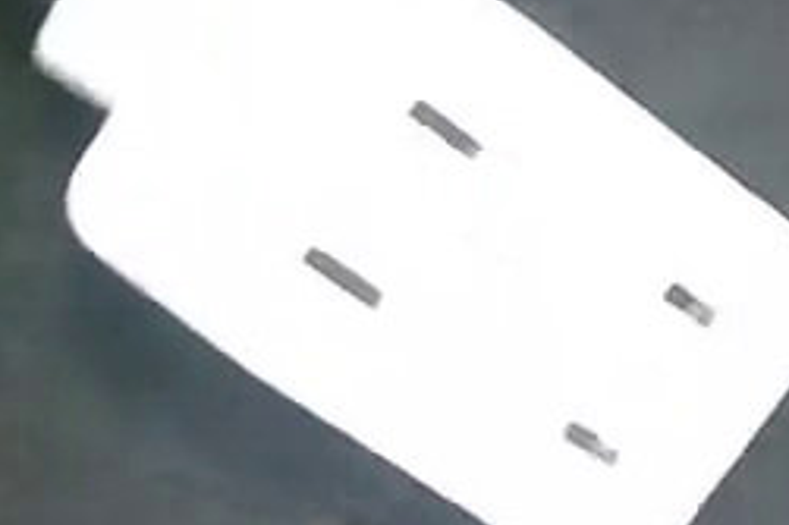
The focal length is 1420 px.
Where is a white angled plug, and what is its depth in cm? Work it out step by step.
Location: (353, 168)
Opposite edges: (280, 388), (540, 33)
Apparent size = sqrt((540 - 280)^2 + (388 - 33)^2) = 440 px
True size: about 3.1 cm
Distance from the camera = focal length * true size / apparent size = 1420 * 3.1 / 440 = 10.0 cm
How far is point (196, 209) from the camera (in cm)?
9.9
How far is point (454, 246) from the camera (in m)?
0.10
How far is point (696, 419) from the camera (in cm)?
10.6
